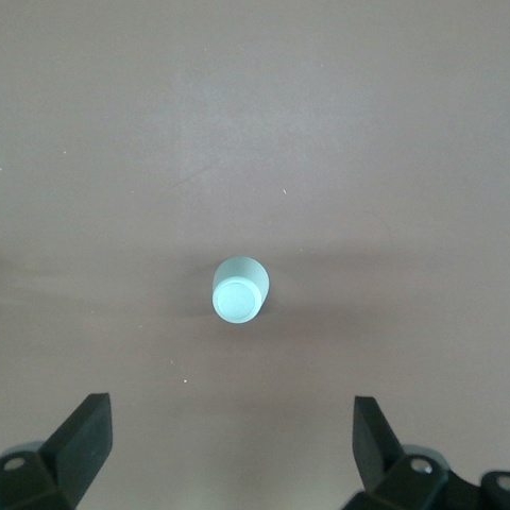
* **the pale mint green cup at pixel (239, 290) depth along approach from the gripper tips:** 0.300 m
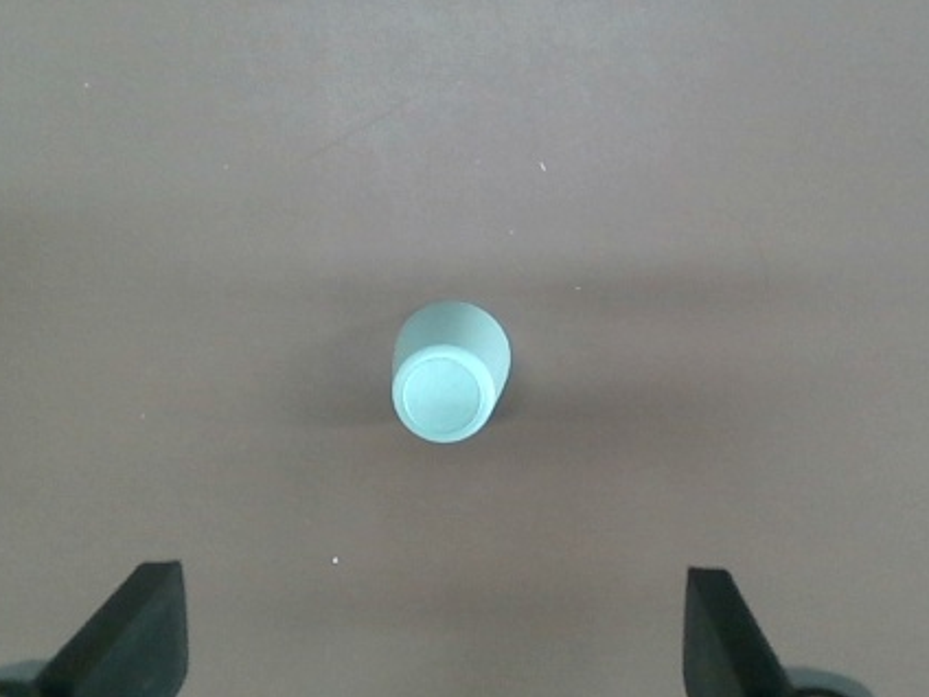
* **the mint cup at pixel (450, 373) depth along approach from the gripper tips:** 0.296 m
